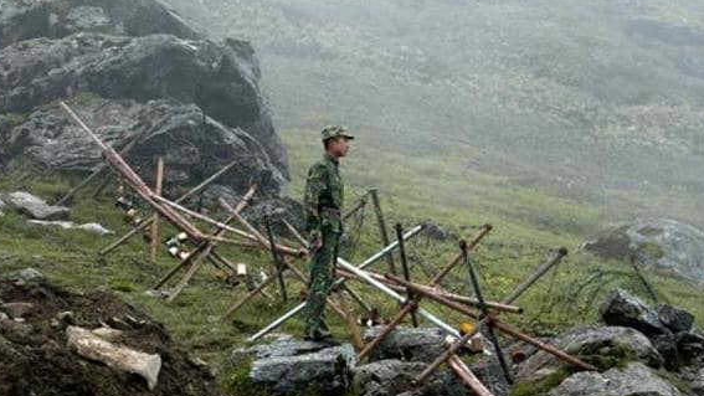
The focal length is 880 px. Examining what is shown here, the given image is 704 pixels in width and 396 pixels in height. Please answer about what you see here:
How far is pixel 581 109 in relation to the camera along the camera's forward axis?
79345 millimetres

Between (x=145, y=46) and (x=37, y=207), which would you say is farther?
(x=145, y=46)

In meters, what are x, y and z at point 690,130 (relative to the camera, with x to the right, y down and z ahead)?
(29.52, -5.84, 76.93)

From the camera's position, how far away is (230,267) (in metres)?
19.4

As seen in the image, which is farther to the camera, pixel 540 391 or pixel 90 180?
pixel 90 180

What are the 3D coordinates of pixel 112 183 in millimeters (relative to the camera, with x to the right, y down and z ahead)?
(-7071, -439, 26083)

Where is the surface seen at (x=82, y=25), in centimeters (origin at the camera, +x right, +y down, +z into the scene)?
(-1004, -643, 3299)

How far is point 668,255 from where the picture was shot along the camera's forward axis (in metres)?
34.9

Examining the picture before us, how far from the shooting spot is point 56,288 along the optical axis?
1083 cm

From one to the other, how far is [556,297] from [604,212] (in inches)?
1002

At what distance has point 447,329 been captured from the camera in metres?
12.3

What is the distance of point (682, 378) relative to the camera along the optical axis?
1286 cm

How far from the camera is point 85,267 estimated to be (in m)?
18.7

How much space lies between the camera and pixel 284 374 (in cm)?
1204

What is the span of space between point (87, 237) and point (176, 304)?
5503 mm

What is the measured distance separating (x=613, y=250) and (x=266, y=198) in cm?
1594

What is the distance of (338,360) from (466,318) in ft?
24.0

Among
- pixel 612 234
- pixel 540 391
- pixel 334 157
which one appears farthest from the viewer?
pixel 612 234

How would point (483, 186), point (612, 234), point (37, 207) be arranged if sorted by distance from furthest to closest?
point (483, 186)
point (612, 234)
point (37, 207)

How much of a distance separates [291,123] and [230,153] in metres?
34.5

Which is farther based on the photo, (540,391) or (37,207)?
(37,207)

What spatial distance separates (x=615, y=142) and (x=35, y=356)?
69.5m

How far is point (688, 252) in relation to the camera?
3533cm
